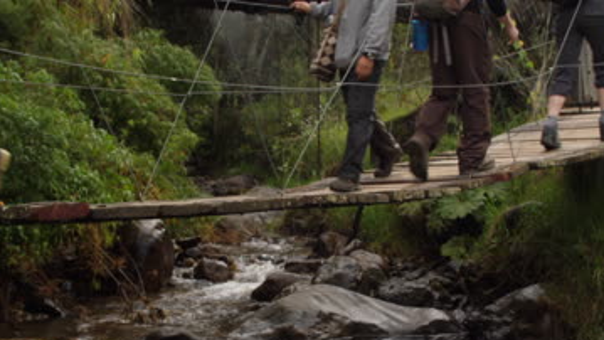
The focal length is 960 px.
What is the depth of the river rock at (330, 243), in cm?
993.8
